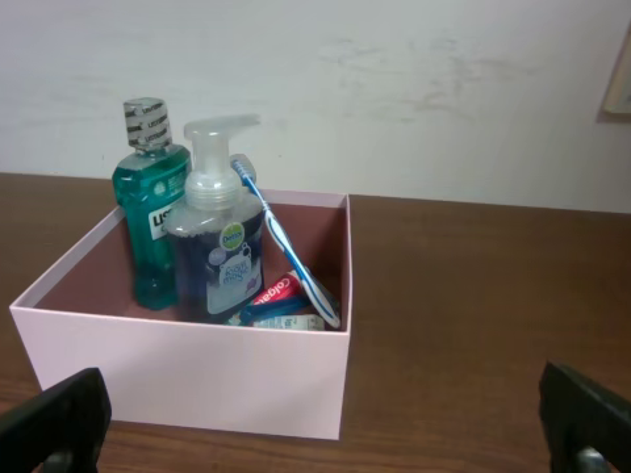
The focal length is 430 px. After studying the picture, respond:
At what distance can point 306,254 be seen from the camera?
42.3 cm

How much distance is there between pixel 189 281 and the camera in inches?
13.21

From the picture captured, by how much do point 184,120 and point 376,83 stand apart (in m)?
0.268

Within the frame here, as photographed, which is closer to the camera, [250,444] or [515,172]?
[250,444]

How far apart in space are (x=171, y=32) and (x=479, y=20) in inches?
15.01

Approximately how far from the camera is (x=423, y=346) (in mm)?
357

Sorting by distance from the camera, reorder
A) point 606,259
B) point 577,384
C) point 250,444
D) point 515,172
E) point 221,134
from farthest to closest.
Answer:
point 515,172 > point 606,259 > point 221,134 > point 250,444 > point 577,384

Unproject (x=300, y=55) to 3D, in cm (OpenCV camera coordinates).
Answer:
(-1.9, -23.1, 54.2)

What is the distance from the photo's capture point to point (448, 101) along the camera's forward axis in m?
0.556

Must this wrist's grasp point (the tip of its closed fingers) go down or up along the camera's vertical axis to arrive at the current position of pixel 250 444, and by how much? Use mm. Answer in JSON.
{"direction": "down", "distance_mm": 98}

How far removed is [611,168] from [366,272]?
401 millimetres

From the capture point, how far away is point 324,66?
0.546 metres

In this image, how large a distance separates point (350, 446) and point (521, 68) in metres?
0.490

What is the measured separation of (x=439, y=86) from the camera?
1.798 feet

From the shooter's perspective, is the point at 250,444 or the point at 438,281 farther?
the point at 438,281

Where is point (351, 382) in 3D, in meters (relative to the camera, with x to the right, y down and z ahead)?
(0.027, 0.110, 0.319)

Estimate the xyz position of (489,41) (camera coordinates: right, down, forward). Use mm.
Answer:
(213, -239, 519)

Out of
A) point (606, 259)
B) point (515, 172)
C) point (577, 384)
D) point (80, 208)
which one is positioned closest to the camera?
point (577, 384)

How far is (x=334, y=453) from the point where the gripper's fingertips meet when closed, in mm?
202

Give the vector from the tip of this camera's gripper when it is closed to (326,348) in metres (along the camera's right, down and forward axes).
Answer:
(0.007, 0.026, 0.137)

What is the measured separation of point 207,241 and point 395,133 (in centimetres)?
35.5

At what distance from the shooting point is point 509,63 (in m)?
0.529

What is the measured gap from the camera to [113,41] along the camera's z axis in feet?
1.803

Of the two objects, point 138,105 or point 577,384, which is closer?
point 577,384

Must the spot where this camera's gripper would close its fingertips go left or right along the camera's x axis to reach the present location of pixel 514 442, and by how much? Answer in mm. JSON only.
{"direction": "right", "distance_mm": 132}

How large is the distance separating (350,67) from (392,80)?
0.187ft

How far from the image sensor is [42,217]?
0.528 metres
